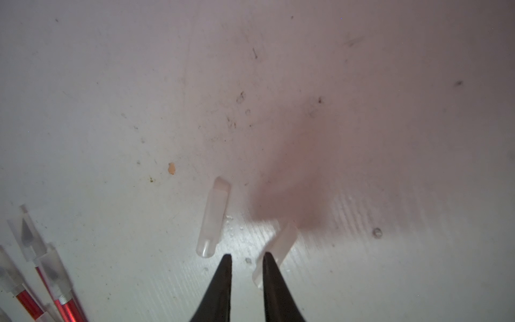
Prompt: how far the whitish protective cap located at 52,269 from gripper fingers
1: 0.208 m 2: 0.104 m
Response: 1

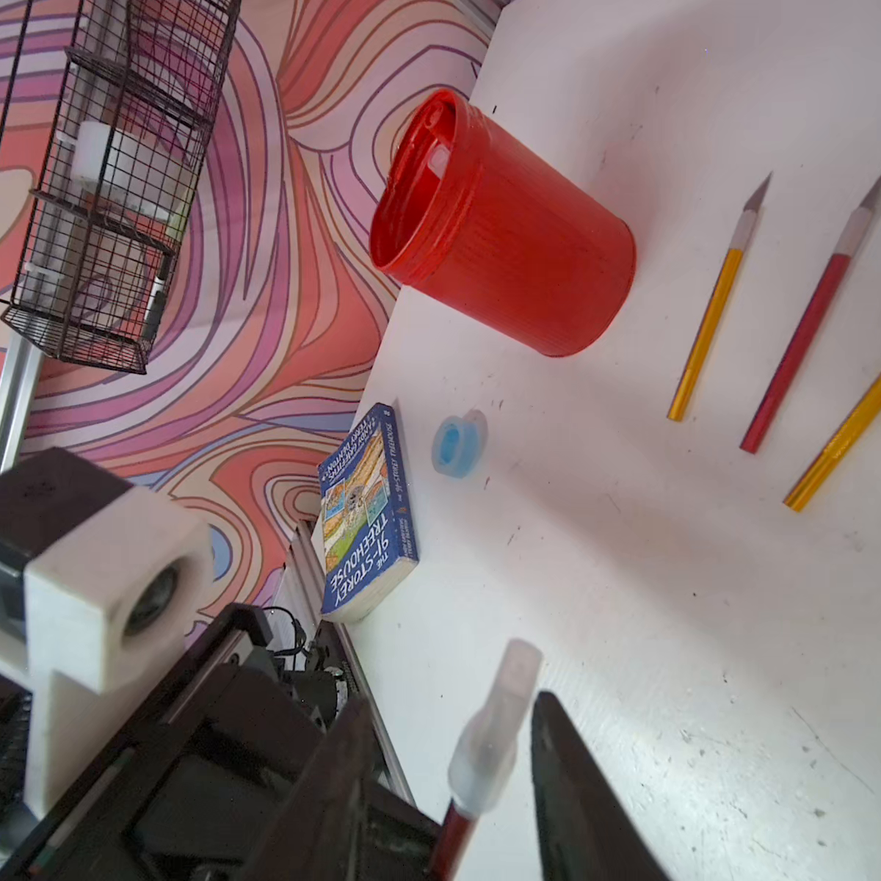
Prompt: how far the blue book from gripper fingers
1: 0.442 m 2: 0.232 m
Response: 1

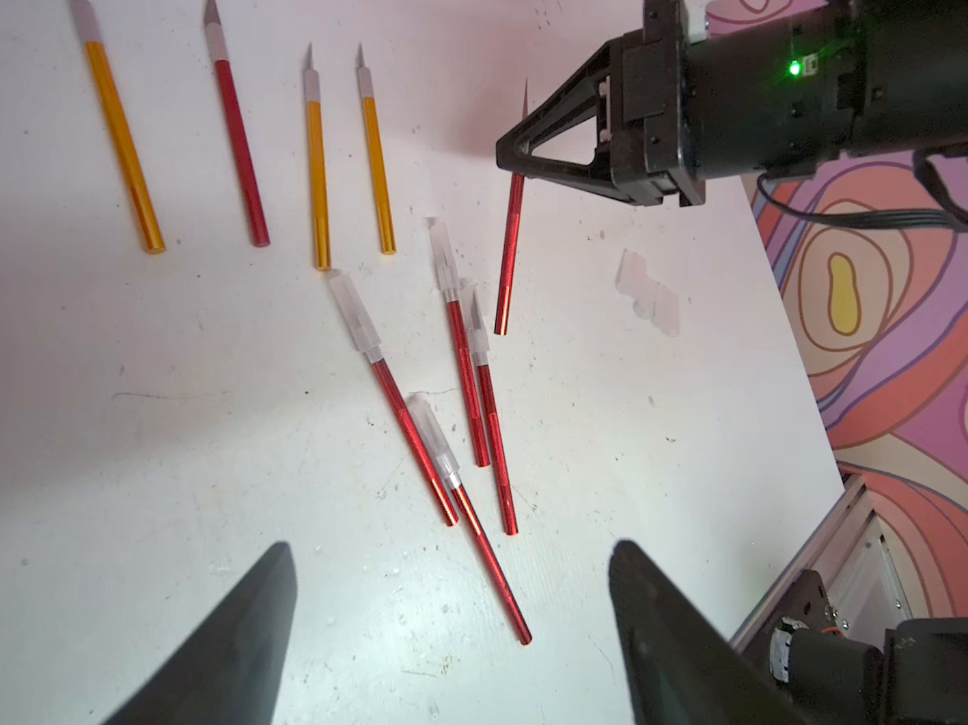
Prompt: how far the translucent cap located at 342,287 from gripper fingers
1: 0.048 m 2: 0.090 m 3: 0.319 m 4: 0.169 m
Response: 4

